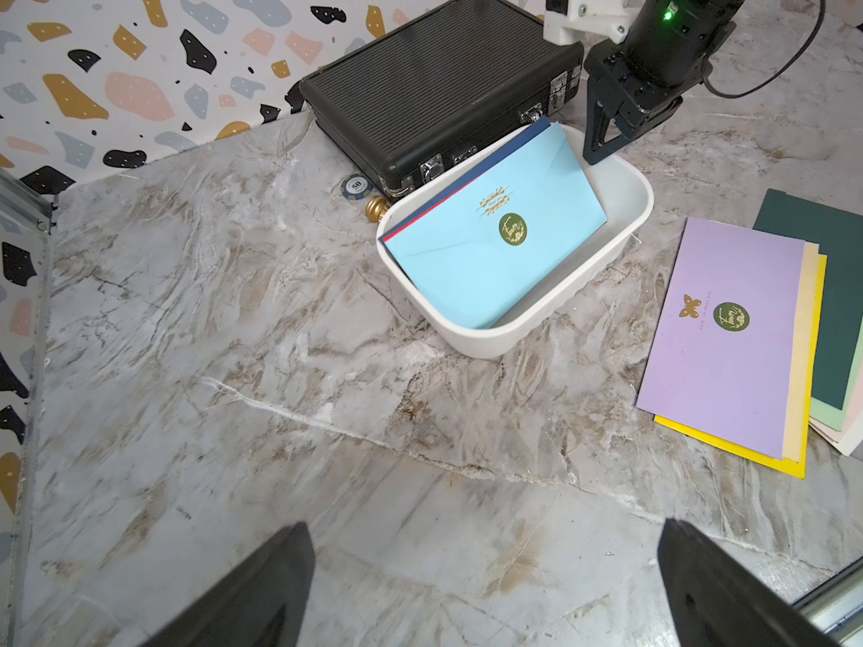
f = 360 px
If the blue envelope near x=495, y=252 were packed so it is in the same image column as the lilac envelope near x=726, y=346, would that mean pushing it right? Answer: yes
Nudge the lilac envelope near x=726, y=346 a little leftward in the picture: are the blue envelope near x=495, y=252 and the lilac envelope near x=726, y=346 then closer together or further apart? Answer: closer together
